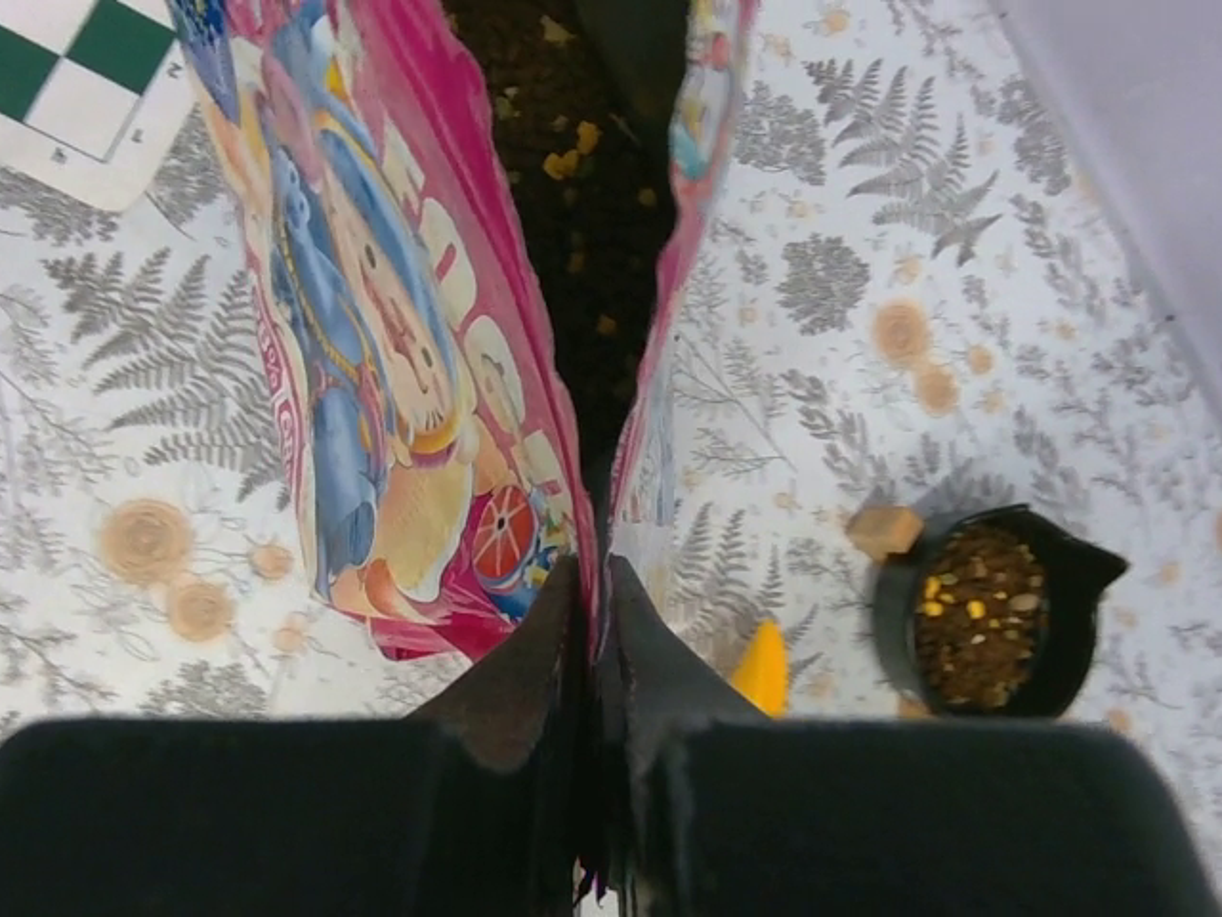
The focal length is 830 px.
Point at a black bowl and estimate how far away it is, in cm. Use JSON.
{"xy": [1081, 568], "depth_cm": 45.9}
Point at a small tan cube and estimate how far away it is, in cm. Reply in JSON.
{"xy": [884, 526], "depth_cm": 44.9}
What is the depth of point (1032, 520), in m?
0.453
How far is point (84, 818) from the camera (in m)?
0.031
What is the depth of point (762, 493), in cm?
47.1
